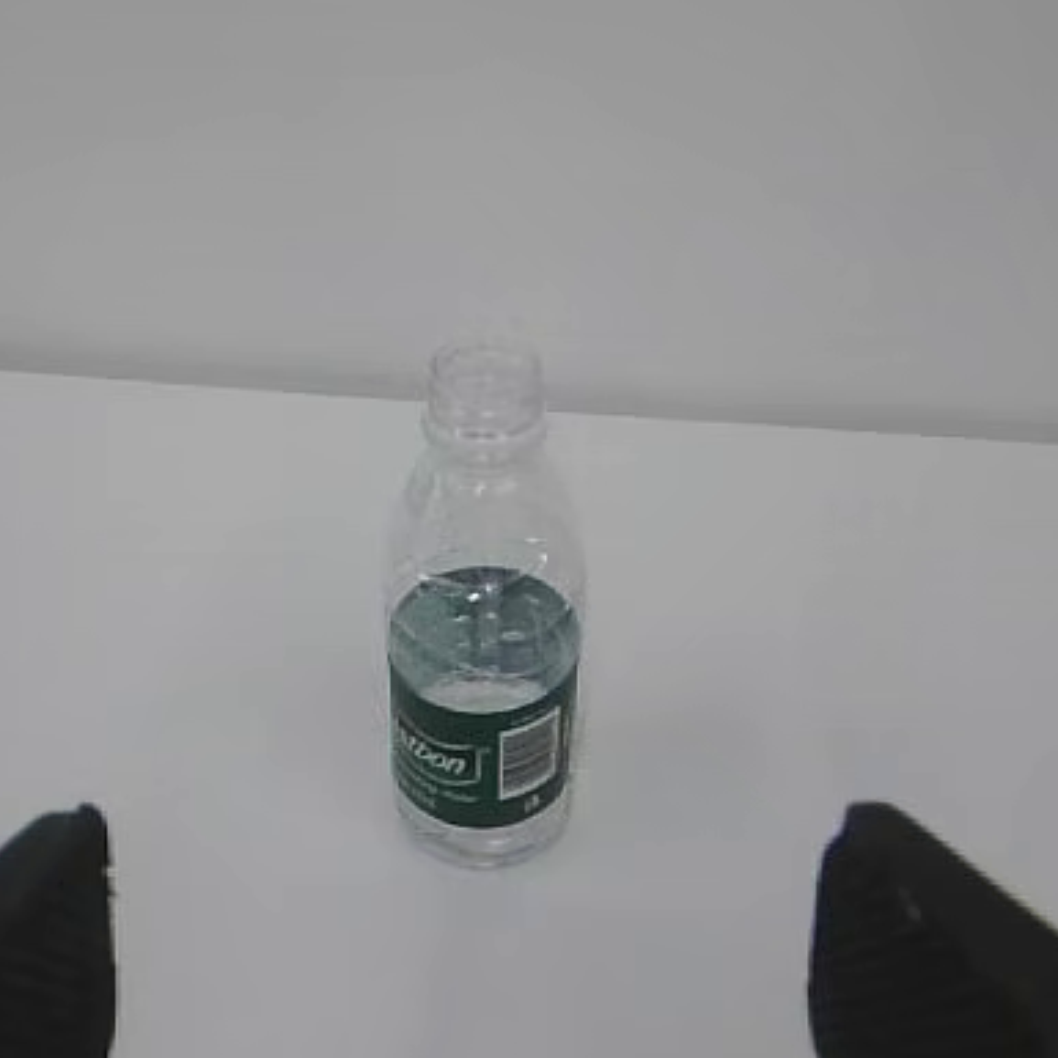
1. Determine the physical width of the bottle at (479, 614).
About 56 millimetres
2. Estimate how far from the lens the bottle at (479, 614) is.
About 368 millimetres
